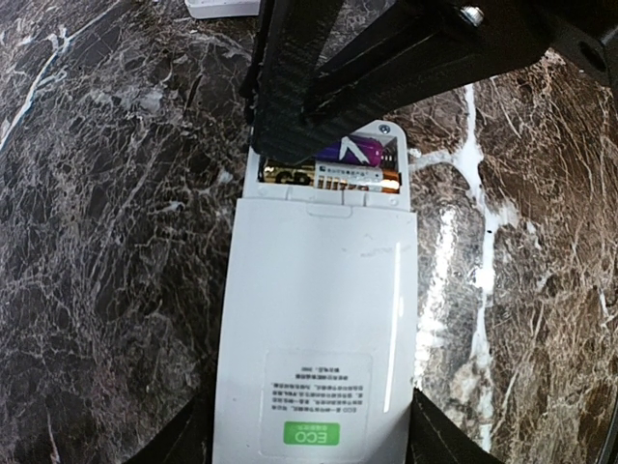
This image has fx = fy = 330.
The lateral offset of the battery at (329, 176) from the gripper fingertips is 0.6 cm to the right.
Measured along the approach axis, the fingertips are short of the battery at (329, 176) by 3.5 cm.
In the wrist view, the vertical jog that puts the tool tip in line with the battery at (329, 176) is 6.2 cm up.
